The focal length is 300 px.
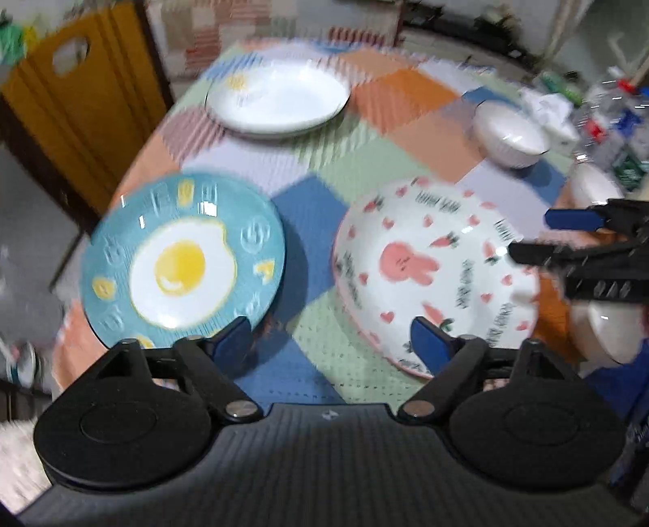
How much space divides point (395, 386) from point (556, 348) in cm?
19.0

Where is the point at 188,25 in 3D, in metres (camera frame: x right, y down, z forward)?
(-0.663, -1.075, 1.024)

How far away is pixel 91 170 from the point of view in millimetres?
420

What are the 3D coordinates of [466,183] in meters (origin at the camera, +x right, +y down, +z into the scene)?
(0.179, -0.088, 0.354)

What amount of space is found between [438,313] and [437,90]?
44.0 cm

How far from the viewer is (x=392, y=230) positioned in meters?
0.293

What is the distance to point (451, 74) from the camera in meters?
0.539

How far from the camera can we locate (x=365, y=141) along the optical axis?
378 mm

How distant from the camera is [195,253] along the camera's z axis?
266mm

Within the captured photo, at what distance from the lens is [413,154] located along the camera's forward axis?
37.3cm

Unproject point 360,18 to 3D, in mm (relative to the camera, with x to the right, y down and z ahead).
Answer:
(145, -1022, 1032)

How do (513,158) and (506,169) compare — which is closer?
(513,158)

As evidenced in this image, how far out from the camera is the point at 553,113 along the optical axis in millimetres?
404

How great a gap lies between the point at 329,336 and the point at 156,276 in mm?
168

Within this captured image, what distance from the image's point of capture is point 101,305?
0.699ft

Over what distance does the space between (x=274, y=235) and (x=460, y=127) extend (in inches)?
13.97

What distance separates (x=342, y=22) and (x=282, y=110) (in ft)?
3.445

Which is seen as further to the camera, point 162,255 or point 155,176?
point 155,176

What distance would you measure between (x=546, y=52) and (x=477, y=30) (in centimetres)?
38.0

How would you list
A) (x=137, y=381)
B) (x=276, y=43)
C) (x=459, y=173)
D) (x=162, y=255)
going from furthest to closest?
(x=276, y=43) > (x=459, y=173) > (x=162, y=255) > (x=137, y=381)

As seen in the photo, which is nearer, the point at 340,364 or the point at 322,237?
the point at 340,364

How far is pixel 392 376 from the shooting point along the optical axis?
227 millimetres

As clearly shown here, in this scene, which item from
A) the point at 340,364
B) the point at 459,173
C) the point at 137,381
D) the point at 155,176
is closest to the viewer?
the point at 137,381
